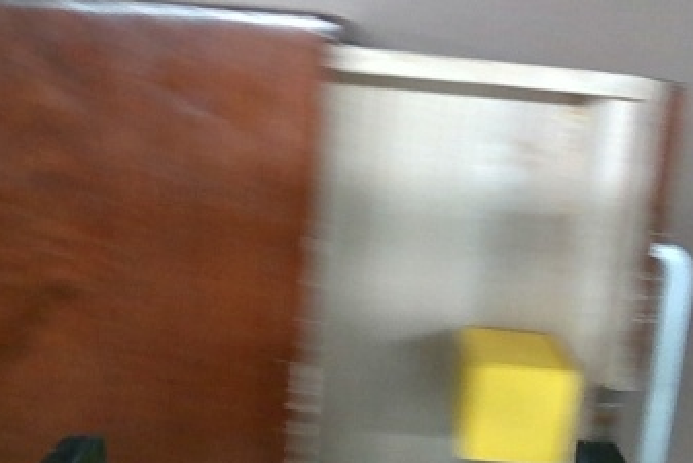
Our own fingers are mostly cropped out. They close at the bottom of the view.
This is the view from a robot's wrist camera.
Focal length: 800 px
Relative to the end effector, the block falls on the right.
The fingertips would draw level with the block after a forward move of twenty centimetres.
